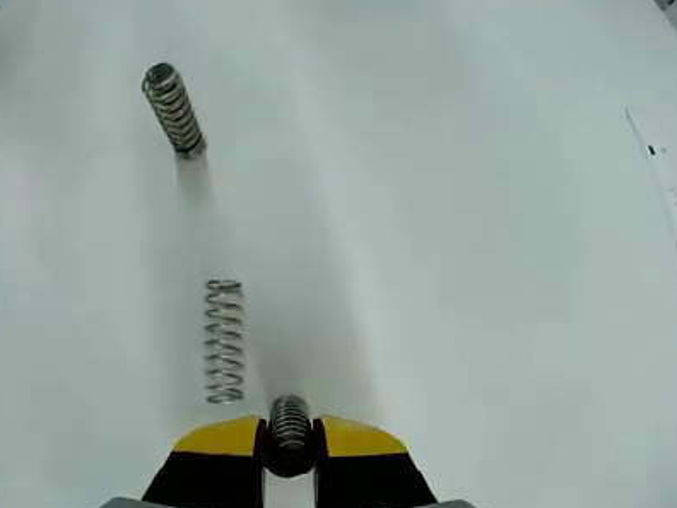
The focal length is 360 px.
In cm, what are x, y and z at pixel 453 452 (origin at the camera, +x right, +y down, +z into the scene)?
(5.9, 9.3, 15.0)

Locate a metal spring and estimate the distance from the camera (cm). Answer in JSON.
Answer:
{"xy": [288, 426], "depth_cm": 11.4}

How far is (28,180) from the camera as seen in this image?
0.142 m

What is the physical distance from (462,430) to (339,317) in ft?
0.272

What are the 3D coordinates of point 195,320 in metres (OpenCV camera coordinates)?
(-0.060, 0.029, 0.144)

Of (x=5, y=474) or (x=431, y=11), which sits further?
(x=431, y=11)

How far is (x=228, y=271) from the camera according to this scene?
0.496 ft

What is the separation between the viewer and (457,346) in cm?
16.1

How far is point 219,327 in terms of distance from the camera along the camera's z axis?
0.475ft

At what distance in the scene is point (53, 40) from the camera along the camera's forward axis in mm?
165

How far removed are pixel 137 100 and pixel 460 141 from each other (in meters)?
0.179

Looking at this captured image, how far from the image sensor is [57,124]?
0.152m

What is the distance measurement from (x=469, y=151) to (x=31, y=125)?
0.257m

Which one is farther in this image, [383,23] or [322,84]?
[383,23]

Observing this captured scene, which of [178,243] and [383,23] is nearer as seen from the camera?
[178,243]

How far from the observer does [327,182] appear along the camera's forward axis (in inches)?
6.63

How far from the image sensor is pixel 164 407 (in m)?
0.133

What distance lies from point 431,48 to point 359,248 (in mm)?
146
